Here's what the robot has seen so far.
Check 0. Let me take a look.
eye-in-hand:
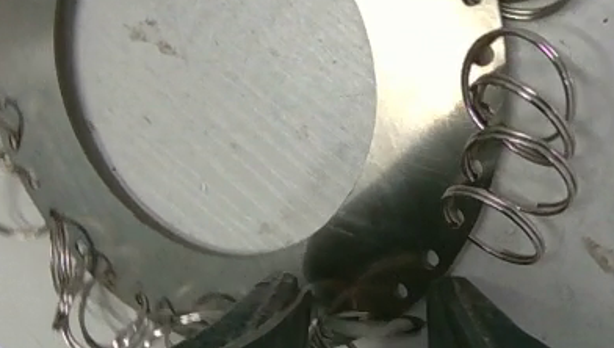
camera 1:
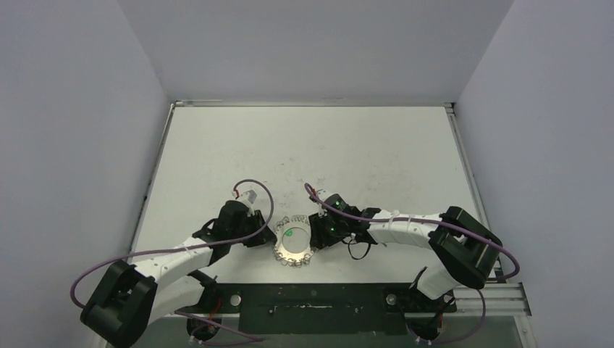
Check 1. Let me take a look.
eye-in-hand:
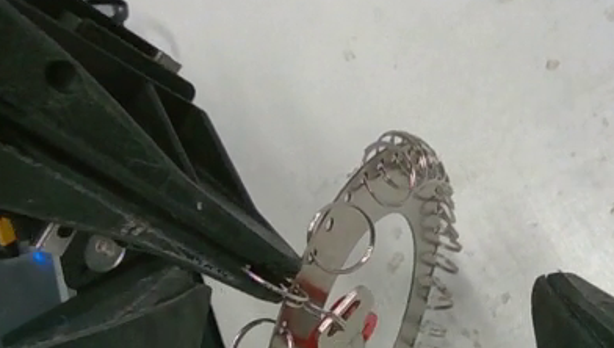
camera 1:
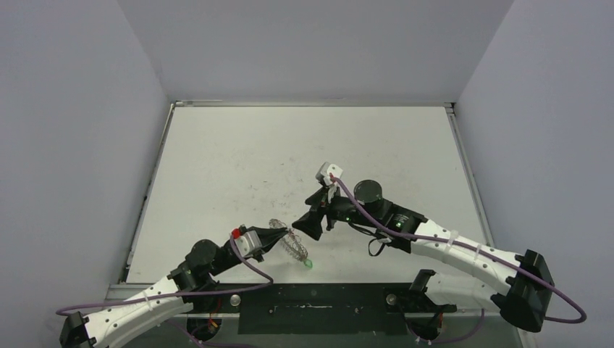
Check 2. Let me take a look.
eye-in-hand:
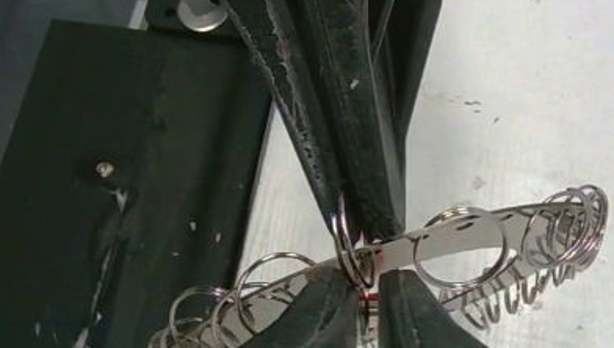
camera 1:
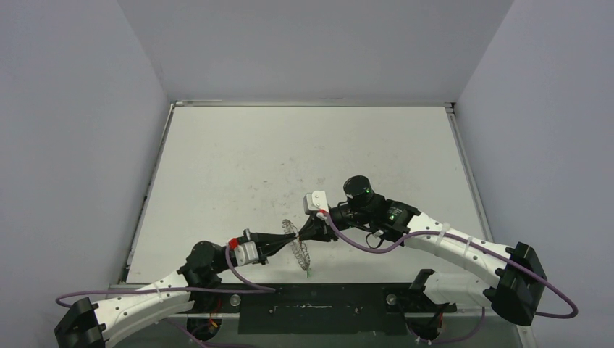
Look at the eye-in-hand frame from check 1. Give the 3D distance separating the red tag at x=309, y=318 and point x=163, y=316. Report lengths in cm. roughly 8.5 centimetres
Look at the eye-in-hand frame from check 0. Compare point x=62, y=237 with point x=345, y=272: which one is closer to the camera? It looks like point x=345, y=272 is nearer.
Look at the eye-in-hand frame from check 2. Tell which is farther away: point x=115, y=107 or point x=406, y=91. Point x=115, y=107 is further away.
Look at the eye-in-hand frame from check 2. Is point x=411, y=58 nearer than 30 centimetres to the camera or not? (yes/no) yes
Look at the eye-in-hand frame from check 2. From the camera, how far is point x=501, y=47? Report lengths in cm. Depth: 38.7 centimetres.
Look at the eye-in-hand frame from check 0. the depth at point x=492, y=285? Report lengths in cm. It's roughly 14.2 centimetres from the lens.
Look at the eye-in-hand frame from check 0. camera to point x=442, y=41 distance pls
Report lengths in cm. It's roughly 13.4 centimetres from the lens.
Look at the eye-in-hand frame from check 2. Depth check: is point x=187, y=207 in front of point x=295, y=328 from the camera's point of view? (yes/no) no
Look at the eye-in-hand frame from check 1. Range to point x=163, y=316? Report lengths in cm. That's 12.5 centimetres.
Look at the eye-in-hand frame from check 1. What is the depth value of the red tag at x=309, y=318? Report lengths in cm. 20.4 centimetres, roughly.
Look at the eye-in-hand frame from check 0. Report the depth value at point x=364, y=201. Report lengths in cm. I'd estimate 15.2 centimetres.
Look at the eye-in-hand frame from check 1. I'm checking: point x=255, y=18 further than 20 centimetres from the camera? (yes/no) yes
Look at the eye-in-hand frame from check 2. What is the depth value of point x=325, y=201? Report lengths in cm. That's 14.2 centimetres.
